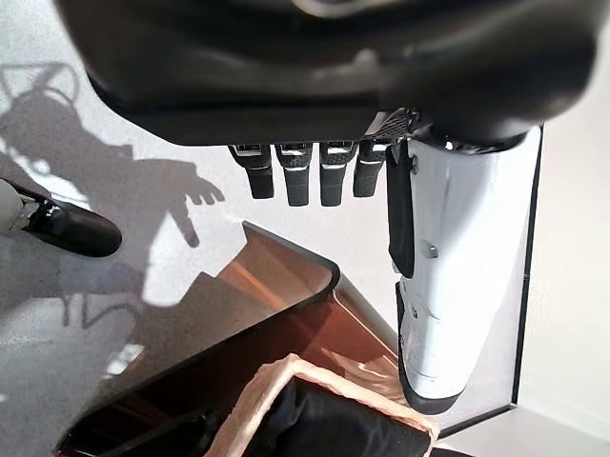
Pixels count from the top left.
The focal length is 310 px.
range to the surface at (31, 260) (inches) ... 17
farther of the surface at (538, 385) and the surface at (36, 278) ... surface at (538, 385)
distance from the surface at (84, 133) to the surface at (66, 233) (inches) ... 6
